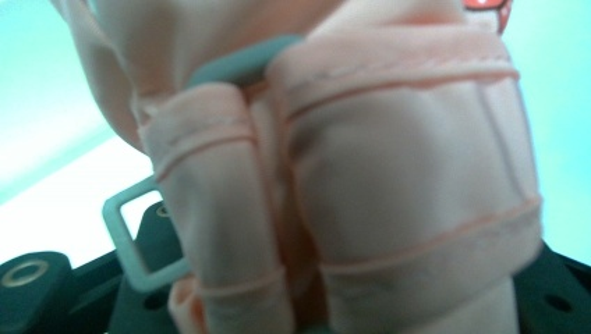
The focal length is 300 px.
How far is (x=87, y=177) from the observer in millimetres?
307

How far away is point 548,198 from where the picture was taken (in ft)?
0.983

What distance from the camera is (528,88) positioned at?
334 mm

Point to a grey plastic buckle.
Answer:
[127,237]

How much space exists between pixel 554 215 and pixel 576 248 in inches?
1.36

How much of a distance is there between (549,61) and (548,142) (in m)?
0.102

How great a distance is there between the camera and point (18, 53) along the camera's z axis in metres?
0.333

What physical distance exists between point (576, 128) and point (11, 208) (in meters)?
0.585

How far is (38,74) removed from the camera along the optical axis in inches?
13.00

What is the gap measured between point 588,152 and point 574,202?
0.059m

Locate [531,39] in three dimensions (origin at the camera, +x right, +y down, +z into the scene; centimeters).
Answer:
(27.7, -15.0, 35.2)

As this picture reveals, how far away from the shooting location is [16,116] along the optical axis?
1.047 feet

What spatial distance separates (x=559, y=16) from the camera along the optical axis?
0.363 metres

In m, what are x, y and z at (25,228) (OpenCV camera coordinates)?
(-0.260, 0.059, 0.289)

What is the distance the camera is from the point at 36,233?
11.34 inches
